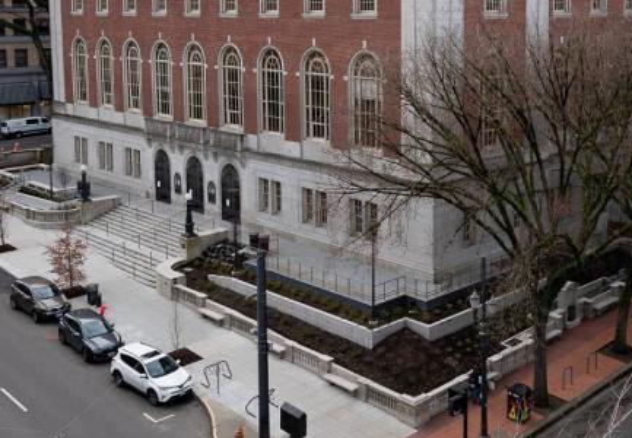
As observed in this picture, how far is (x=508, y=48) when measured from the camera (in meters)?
27.7

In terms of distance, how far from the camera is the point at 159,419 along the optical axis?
2691 centimetres

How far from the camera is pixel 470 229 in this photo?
120 ft

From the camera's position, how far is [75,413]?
89.2 ft

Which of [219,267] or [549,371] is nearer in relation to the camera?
[549,371]

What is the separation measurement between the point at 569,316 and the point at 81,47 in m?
35.7

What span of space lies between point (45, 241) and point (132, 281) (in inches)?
333

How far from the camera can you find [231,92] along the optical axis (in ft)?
144

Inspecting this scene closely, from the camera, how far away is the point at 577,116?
2721cm

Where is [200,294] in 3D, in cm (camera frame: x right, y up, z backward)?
(-459, -299, -3560)

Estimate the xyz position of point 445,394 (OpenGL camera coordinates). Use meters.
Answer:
(3.96, -5.36, -26.95)

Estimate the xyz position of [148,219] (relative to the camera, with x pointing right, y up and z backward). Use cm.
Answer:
(-866, -3, -4608)

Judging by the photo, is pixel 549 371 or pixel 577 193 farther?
pixel 577 193

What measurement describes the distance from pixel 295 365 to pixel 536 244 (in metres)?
9.83

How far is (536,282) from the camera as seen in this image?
25739mm

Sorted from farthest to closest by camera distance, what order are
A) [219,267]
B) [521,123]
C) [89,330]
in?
[219,267], [89,330], [521,123]

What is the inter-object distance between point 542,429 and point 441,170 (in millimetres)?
11043

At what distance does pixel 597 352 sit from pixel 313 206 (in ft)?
47.6

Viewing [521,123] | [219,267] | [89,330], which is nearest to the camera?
[521,123]

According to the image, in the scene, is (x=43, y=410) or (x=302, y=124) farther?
(x=302, y=124)

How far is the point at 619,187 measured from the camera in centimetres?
2839

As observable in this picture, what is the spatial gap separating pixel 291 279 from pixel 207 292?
3.50 metres

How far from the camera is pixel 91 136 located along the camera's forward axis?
5523 cm
